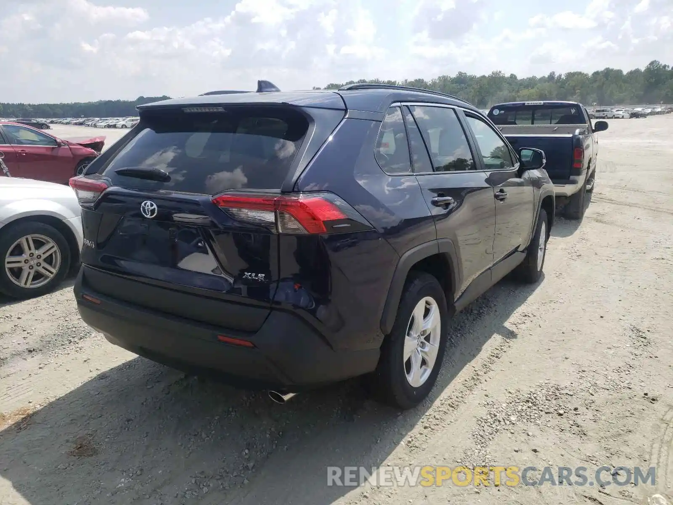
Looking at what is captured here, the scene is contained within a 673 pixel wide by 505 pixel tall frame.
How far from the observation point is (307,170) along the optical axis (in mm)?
2342

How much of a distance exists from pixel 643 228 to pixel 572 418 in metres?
5.75

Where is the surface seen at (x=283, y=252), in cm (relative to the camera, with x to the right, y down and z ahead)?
(-24, 0, 225)

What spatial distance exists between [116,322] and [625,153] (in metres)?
21.5

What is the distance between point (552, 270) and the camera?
19.6 ft

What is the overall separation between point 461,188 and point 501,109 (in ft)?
25.6

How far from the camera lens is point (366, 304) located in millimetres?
2514

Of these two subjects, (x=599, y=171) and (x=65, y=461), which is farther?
(x=599, y=171)

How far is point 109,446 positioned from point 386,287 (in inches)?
69.1

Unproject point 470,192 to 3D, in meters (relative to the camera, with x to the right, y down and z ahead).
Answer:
(0.93, -0.42, 3.53)

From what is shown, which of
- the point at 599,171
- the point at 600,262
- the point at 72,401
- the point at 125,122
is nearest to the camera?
the point at 72,401

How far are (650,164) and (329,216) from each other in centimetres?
1676

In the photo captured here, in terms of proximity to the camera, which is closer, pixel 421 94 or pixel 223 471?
pixel 223 471

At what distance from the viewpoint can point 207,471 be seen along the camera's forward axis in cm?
262

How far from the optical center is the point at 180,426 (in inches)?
117

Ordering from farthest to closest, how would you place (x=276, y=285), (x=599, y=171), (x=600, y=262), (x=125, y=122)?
(x=125, y=122)
(x=599, y=171)
(x=600, y=262)
(x=276, y=285)

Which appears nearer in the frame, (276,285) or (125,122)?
(276,285)

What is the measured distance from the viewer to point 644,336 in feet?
13.6

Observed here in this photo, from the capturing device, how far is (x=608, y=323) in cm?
442

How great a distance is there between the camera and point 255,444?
2.82 metres

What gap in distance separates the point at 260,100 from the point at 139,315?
4.11 ft

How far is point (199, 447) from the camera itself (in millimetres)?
2799

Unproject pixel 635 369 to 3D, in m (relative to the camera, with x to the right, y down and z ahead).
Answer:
(2.14, 0.84, 3.64)
